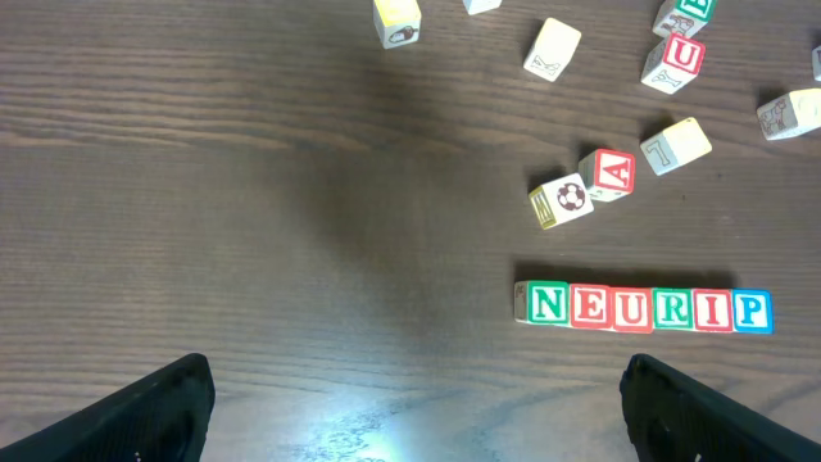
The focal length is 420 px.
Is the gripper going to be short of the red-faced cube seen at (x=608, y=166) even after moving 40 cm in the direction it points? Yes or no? No
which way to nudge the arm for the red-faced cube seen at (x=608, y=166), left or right Right
